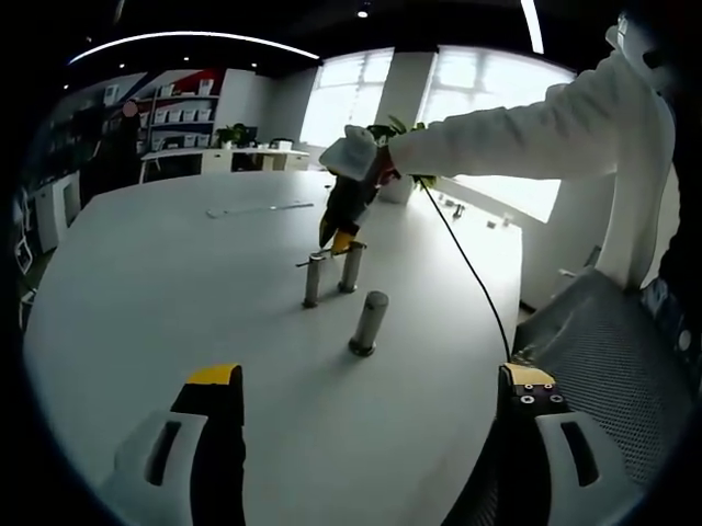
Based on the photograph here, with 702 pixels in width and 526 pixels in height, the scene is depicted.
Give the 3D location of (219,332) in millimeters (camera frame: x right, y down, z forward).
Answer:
(-142, 63, 188)

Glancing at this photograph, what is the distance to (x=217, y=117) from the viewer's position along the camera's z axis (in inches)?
133.01

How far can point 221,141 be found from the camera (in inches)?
94.77

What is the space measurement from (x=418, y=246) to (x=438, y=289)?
18.4cm

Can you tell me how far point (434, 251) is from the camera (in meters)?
0.52

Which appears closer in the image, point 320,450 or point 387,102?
point 320,450

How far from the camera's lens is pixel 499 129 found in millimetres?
214

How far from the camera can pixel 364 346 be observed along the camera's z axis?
0.21m

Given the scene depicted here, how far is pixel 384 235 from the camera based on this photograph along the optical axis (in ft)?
1.77

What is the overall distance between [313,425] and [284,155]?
11.320 feet

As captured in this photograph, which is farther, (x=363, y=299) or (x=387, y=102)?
(x=387, y=102)

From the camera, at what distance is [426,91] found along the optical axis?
214.3 cm

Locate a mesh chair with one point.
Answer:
(614, 329)

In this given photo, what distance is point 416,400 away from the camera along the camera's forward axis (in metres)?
0.18

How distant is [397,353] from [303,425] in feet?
0.40

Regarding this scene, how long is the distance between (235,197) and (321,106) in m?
3.83

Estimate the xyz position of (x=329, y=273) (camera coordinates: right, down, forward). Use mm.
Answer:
(-53, 8, 336)
